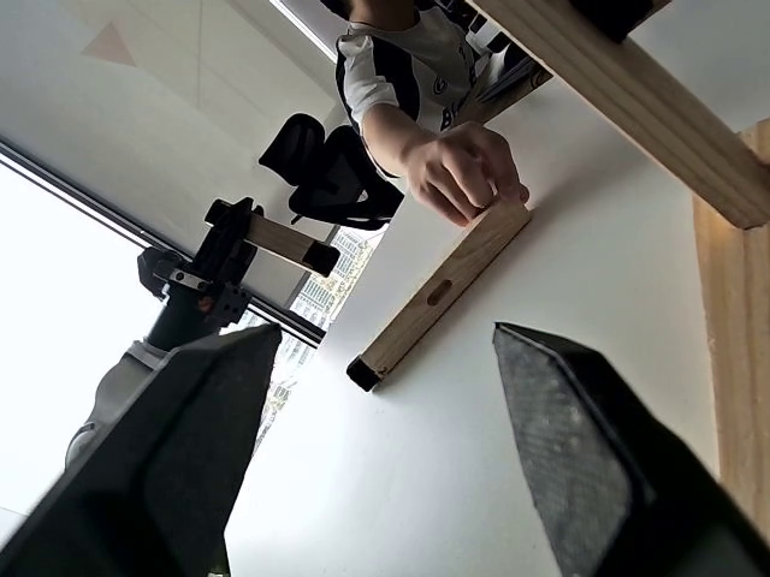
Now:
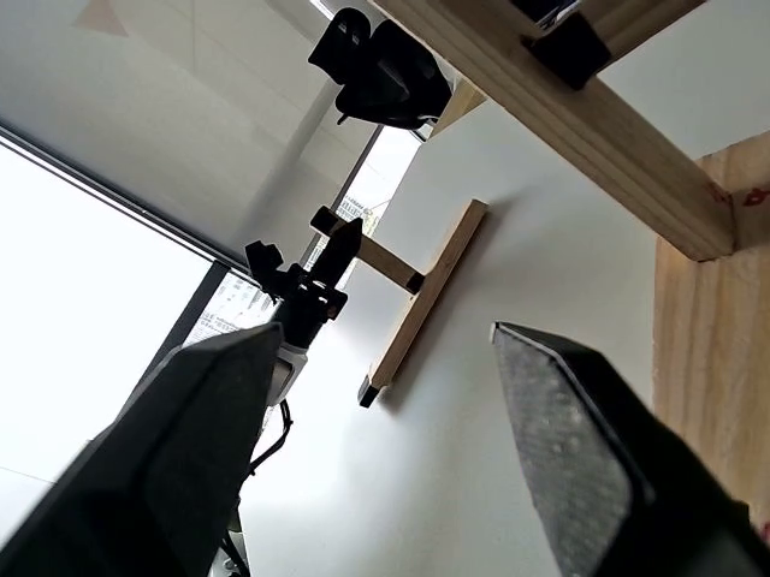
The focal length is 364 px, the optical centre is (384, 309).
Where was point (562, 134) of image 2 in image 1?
[604, 86]
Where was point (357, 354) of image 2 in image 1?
hidden
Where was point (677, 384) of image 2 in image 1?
[739, 351]
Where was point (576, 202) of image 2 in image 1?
[593, 197]
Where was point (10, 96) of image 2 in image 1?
[13, 116]
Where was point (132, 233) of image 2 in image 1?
[127, 255]
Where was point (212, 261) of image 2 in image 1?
hidden
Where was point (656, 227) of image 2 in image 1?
[700, 190]
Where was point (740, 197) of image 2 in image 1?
out of view
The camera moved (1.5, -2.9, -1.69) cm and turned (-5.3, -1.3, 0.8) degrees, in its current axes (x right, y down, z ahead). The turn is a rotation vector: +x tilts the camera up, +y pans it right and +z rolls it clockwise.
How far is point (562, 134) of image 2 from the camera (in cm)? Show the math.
Same point in image 1: (604, 86)
Lens distortion: small
Corrected for the turn = (604, 86) rotated by (5.3, 1.3, -0.8) degrees = (627, 29)
Shift in y = 29 - 134 = -105 px
Pixels from centre = 29 - 309 = -280 px
Depth = (focal length * move down - pixels from centre * move ahead) / shift = (364 * (-2.9) - (-280) * (-1.69)) / (-105) = (-1055.6 - 473.2) / (-105) = -1528.8 / (-105) = 14.6 cm
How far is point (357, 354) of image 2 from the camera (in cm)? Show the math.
Same point in image 1: hidden, so can't triangulate
Depth ~ 47.0 cm
